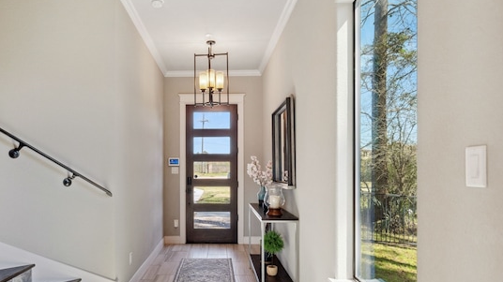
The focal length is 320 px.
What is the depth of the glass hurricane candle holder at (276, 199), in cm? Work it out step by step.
Edges: (274, 183), (274, 216)
Real size ≈ 33.5 cm
Size in the image = 216 − 183 = 33 px
Depth = focal length × real size / size in the image = 320 × 33.5 / 33 = 324.8 cm
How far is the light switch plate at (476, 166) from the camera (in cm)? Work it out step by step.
Edges: (475, 145), (476, 187)
Real size ≈ 11.4 cm
Size in the image = √((476 − 475)² + (187 − 145)²) = 42 px
Depth = focal length × real size / size in the image = 320 × 11.4 / 42 = 86.9 cm
